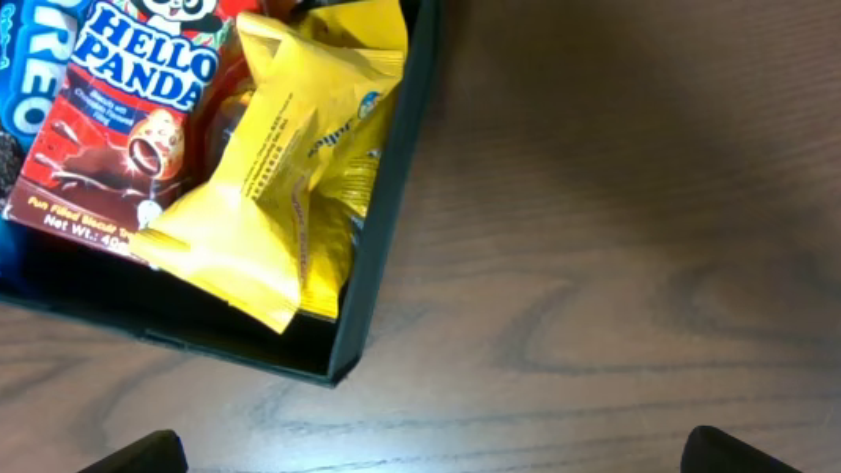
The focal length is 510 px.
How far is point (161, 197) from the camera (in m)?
0.20
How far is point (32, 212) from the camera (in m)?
0.20
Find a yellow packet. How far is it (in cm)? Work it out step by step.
Position in the image: (225, 238)
Edges: (208, 289), (324, 46)
Size in pixels = sqrt((324 - 208)**2 + (289 - 46)**2) = 269 px
Actual size ~ 10.2 cm
Distance = focal length * actual size / size in pixels = 510 * 10.2 / 269 = 19.3 cm
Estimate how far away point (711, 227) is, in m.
0.29
